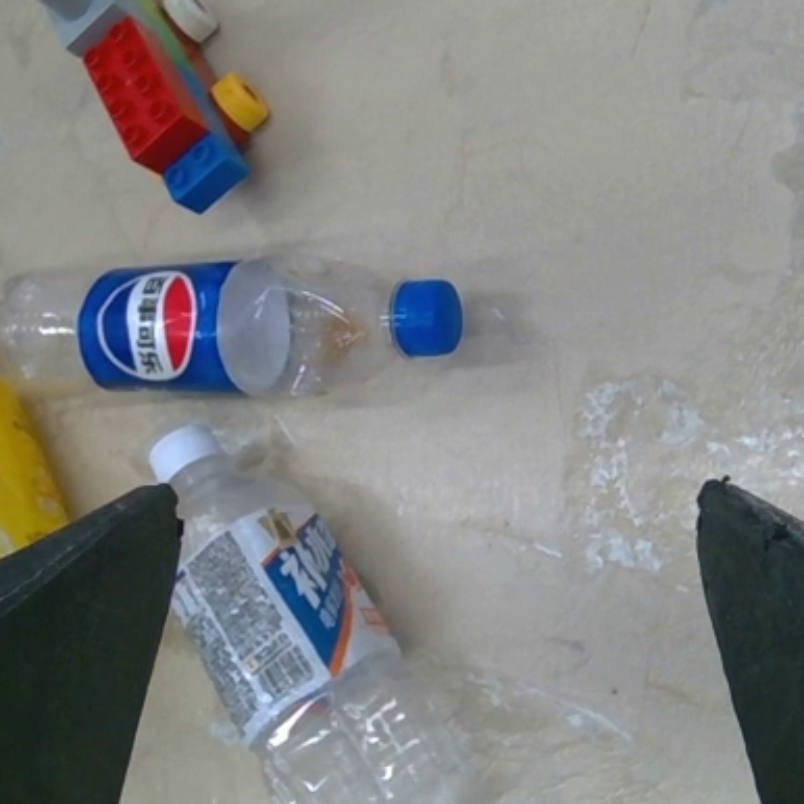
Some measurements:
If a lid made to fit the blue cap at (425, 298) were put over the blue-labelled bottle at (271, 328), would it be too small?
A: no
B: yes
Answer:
B
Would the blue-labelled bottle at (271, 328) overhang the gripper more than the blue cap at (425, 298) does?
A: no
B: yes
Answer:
B
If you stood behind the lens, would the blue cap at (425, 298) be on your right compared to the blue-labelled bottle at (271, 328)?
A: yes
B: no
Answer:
A
